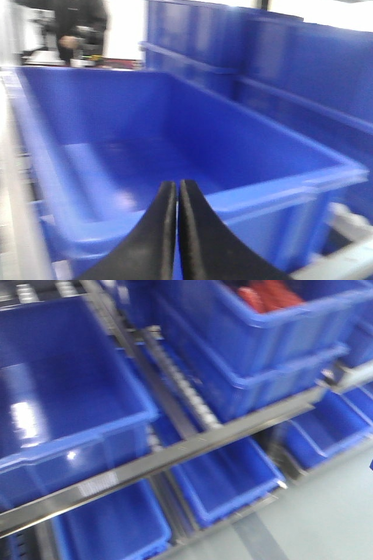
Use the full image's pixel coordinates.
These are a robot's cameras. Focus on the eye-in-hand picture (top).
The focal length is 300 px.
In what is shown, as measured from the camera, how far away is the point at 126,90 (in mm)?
686

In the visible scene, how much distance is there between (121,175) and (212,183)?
0.585ft

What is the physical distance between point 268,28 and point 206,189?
42.8 cm

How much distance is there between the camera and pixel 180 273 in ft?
0.642

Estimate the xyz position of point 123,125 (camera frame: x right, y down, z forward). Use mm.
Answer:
(-149, -35, 714)

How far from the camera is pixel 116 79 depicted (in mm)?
669

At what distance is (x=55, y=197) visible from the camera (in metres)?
0.245

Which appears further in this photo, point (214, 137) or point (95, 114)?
point (95, 114)

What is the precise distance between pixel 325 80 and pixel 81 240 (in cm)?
55.4

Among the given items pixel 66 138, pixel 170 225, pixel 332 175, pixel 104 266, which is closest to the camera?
pixel 104 266

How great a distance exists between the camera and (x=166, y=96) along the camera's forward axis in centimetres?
74.3

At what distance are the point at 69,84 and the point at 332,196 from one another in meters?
0.521

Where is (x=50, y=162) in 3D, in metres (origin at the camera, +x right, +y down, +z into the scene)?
(-0.133, 0.022, 0.295)

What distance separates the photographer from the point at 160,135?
0.773m

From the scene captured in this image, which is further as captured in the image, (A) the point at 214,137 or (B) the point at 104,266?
(A) the point at 214,137

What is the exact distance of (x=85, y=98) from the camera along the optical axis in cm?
64.7

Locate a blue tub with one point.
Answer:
(245,139)

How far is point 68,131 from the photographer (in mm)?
653
